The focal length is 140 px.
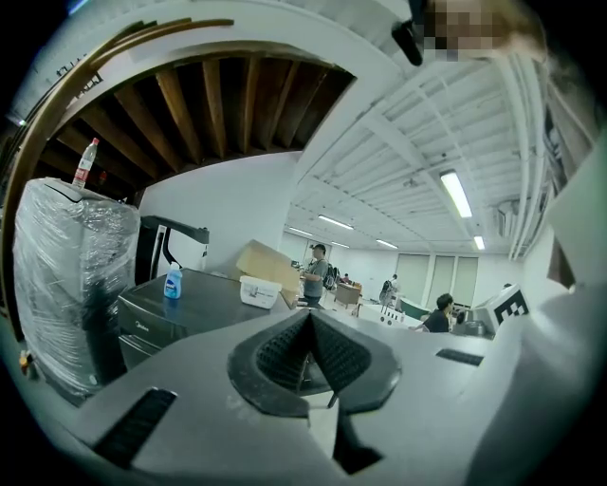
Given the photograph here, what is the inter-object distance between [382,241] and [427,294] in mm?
2387

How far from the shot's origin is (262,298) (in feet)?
1.688

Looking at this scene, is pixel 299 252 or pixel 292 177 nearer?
pixel 292 177

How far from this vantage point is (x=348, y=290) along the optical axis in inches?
175.18

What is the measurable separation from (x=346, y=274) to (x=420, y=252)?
295.6 centimetres

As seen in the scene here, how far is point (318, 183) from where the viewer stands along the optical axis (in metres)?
2.651

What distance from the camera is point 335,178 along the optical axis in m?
2.505

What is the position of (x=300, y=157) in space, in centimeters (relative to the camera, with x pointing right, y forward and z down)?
(-8.2, 181.8, -115.8)

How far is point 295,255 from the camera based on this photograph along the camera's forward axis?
5.631 meters

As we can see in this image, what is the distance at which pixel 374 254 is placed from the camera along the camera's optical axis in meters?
5.193

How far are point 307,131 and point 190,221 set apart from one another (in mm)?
1740

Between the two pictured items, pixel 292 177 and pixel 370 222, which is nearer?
pixel 292 177

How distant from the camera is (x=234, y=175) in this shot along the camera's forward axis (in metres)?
1.523

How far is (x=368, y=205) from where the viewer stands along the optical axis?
3.061 metres

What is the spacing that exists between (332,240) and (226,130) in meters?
4.704

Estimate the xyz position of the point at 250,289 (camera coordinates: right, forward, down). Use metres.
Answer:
(-0.212, 0.512, 0.187)

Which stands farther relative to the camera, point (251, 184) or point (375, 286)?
point (375, 286)

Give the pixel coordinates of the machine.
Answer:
(185, 308)
